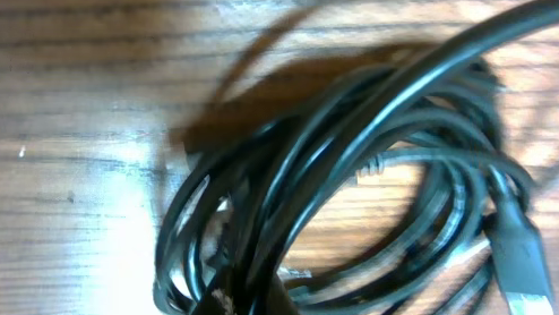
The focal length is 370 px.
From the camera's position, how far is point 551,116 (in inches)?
5.72

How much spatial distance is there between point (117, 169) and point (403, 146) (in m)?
0.087

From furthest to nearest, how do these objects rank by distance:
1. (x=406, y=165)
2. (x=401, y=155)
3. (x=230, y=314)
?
(x=406, y=165), (x=401, y=155), (x=230, y=314)

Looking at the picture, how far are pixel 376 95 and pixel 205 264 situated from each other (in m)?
0.079

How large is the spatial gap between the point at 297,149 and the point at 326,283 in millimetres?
86

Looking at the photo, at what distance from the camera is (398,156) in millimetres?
113

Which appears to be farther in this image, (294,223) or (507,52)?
(507,52)

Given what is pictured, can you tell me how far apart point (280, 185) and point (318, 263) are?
74 mm

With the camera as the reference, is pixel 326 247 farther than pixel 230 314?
Yes

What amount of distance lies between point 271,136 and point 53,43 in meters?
0.060

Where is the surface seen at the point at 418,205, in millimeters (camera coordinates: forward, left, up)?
(146, -53, -19)

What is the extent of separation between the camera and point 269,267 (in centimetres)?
8.4

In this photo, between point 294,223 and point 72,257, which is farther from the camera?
point 72,257

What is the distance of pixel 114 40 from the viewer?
3.53 inches

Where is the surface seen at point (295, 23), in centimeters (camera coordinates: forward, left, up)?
(10.1, -0.4, 3.7)

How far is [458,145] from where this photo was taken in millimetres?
117

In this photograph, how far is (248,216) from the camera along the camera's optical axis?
0.298ft

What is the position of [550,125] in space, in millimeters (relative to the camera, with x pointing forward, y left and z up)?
(148, -104, 12)

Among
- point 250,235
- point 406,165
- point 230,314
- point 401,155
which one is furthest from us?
point 406,165

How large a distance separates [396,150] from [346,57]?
0.032m

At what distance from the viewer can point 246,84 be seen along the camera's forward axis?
105 millimetres

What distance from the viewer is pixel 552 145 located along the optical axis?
0.506ft

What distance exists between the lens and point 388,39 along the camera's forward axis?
0.111 m
